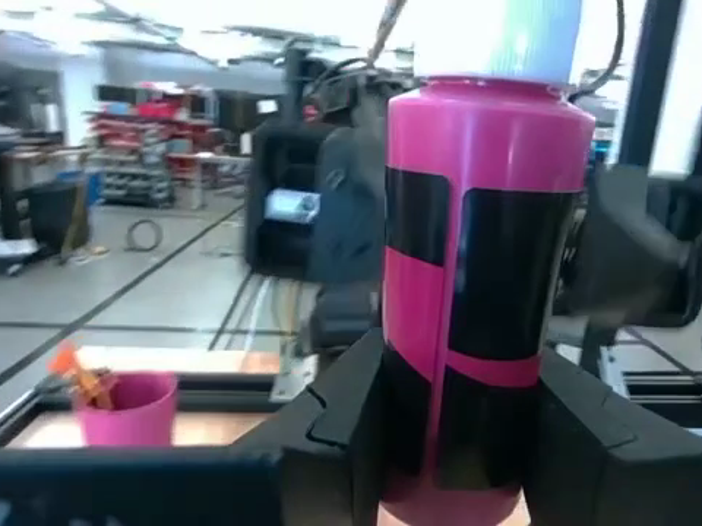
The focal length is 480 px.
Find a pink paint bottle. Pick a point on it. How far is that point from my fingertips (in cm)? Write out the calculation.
Where the fingertips would meet: at (444, 350), depth ≈ 11.0 cm
Pink paint bottle: at (489, 139), depth ≈ 6.6 cm
Ahead = object depth − fingertip depth = 6.6 − 11.0 = -4.4 cm
Right of the fingertips ≈ 0.2 cm
Down from the fingertips ≈ -3.7 cm
Total distance = √(ahead² + right² + down²) = √((-4.4)² + 0.2² + (-3.7)²) = 5.8 cm
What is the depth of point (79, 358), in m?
0.406
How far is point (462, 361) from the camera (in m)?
0.076
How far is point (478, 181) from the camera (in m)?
0.067
